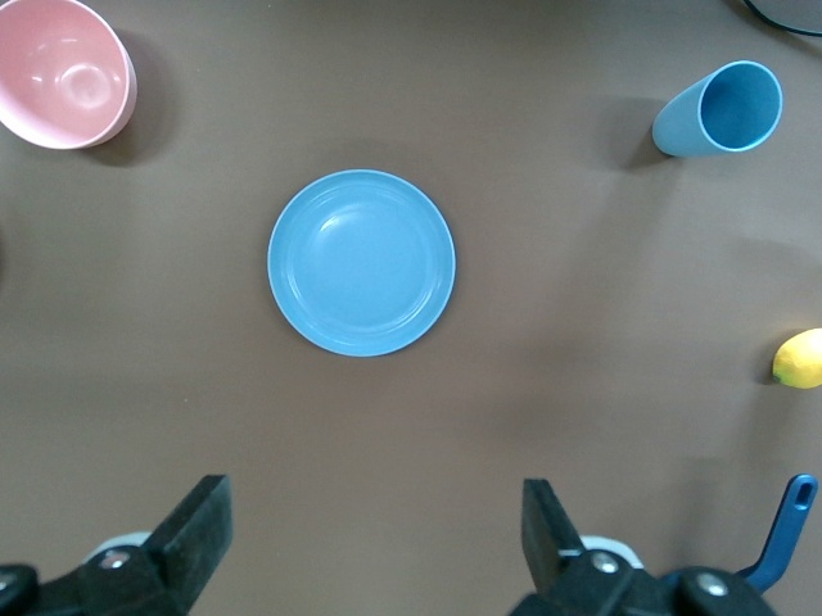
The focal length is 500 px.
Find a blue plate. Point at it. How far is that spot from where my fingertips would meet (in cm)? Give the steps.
Where the fingertips would meet: at (381, 490), depth ≈ 16.4 cm
Blue plate: at (361, 249), depth ≈ 54.5 cm
Forward = object depth - fingertip depth = 54.5 - 16.4 = 38.1 cm
Right of the fingertips ≈ -4.7 cm
Down from the fingertips ≈ -12.6 cm
Straight-line distance = √(forward² + right² + down²) = √(38.1² + (-4.7)² + (-12.6)²) = 40.4 cm
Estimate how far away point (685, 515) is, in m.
0.62
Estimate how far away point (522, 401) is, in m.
0.58
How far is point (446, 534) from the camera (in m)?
0.60
